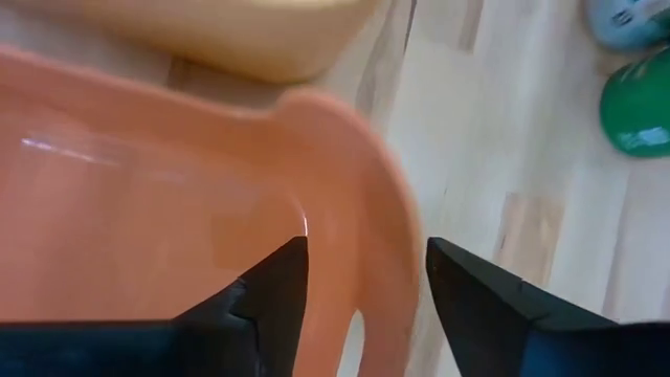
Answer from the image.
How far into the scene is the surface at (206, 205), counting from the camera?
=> ~0.188 m.
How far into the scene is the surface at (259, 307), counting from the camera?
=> ~0.062 m.
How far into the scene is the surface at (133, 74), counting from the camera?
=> ~0.185 m.
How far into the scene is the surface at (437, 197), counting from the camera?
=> ~0.211 m.
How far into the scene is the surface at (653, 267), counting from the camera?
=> ~0.233 m.
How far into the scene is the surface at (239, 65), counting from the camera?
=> ~0.172 m.
